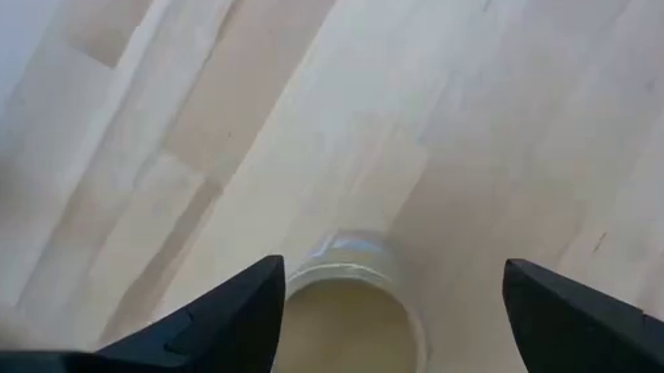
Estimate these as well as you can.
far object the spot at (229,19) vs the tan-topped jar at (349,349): The spot at (229,19).
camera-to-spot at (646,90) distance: 9.1 inches.
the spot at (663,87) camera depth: 9.1 inches.
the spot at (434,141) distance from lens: 9.5 inches.
